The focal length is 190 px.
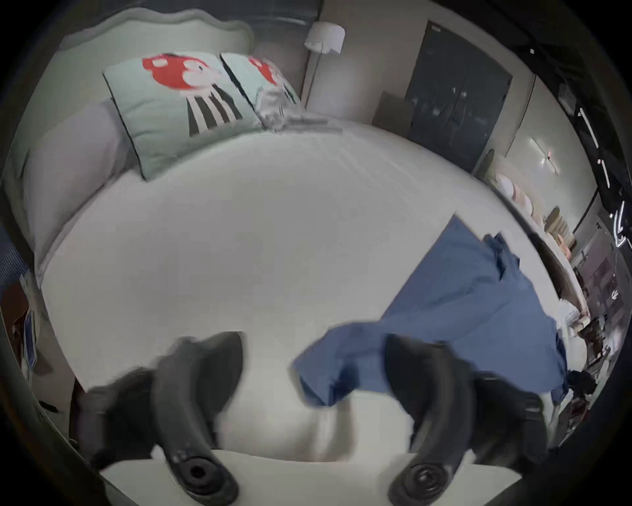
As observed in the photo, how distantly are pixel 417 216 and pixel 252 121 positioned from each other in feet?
1.708

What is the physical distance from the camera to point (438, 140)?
1.997 meters

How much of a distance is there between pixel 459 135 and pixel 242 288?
10.480 ft

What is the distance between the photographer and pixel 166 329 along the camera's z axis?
12.6cm

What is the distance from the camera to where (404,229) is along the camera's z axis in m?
0.284

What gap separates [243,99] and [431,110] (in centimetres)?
266.9

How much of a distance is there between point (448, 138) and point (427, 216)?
2.790 meters

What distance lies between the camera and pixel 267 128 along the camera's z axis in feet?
1.673

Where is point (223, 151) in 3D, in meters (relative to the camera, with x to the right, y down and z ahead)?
(-0.217, -0.238, 0.362)

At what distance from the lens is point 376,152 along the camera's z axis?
55.3 centimetres

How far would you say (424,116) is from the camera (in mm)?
1826

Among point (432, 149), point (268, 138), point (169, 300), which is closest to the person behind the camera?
point (169, 300)

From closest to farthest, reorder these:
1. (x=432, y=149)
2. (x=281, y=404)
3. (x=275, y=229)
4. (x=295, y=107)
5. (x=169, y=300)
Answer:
(x=281, y=404) → (x=169, y=300) → (x=275, y=229) → (x=295, y=107) → (x=432, y=149)

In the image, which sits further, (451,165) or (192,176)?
(451,165)

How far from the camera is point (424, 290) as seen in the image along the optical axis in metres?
0.207

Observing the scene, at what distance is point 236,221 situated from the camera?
22.4 cm

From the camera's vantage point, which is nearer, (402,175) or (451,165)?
(402,175)

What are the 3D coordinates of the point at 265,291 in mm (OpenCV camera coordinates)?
(-49, 37, 175)

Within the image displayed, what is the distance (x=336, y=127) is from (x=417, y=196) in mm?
498

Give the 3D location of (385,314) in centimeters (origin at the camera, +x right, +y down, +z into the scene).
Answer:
(7.2, 6.4, 18.0)

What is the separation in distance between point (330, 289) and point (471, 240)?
1.165ft

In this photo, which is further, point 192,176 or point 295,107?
point 295,107

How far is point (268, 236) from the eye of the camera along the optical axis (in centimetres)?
21.9
